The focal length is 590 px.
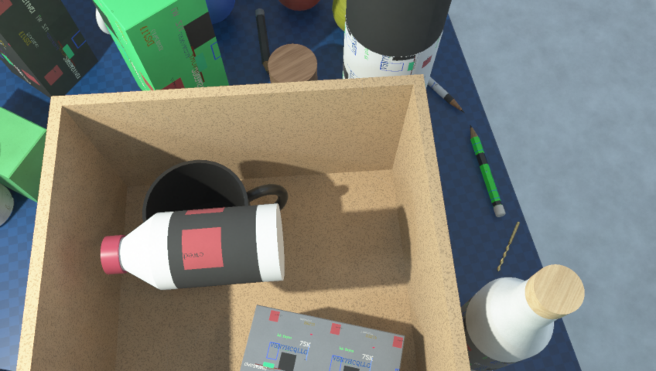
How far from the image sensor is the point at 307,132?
538 mm

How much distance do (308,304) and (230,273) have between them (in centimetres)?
15.5

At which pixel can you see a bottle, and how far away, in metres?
(201, 248), 0.429 metres

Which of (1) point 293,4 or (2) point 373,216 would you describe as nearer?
(2) point 373,216

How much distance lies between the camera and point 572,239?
131.1cm

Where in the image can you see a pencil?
(263,38)

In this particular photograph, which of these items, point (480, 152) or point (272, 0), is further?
point (272, 0)

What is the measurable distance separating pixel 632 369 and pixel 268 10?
1037 millimetres

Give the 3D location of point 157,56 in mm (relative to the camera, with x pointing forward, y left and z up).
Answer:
(509, 148, 112)

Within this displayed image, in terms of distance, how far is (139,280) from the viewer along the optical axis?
581 mm

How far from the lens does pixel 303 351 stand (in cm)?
48.2

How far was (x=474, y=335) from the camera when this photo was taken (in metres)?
0.438

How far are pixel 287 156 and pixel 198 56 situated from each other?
126 millimetres

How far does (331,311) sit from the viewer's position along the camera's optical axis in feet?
1.871

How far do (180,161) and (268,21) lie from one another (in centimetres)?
23.1

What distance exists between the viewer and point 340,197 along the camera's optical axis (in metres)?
0.616

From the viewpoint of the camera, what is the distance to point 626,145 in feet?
4.602

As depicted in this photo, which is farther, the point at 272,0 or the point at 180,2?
the point at 272,0

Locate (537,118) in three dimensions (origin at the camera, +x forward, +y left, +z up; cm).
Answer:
(143.0, -51.0, 16.3)
